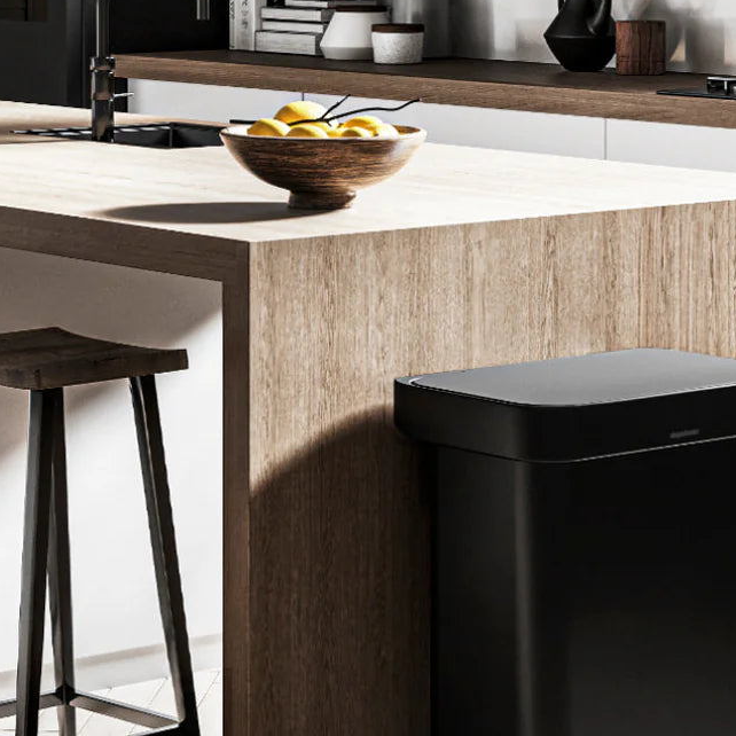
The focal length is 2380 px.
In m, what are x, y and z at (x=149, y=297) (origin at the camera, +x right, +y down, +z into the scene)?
(-0.35, -0.11, 3.85)

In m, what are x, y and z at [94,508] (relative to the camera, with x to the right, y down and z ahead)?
(-0.44, 0.23, 3.85)

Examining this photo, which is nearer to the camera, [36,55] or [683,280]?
[683,280]

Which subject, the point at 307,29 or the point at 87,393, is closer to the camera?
the point at 87,393

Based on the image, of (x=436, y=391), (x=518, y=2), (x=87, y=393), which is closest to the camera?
(x=436, y=391)

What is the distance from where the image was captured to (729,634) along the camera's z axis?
310cm

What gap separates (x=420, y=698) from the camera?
3.19 metres

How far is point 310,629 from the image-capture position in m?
3.04

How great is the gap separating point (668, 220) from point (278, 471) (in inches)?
29.0

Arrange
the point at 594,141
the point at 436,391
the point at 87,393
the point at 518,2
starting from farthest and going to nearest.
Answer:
1. the point at 518,2
2. the point at 594,141
3. the point at 87,393
4. the point at 436,391

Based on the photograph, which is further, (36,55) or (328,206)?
(36,55)

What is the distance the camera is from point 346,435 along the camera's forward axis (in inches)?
120

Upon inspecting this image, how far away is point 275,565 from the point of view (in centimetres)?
299

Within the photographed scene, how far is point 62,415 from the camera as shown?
3.33 m

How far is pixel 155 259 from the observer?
309cm

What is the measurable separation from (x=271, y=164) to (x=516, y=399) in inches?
20.6

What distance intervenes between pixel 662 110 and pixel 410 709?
8.96ft

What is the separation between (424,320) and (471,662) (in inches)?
17.7

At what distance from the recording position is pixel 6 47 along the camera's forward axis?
7069mm

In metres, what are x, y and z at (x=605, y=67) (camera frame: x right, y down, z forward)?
(0.65, -0.83, 6.56)

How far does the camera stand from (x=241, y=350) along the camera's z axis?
295cm

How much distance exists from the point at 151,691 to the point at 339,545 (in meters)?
1.01

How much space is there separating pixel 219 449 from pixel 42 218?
0.82 metres
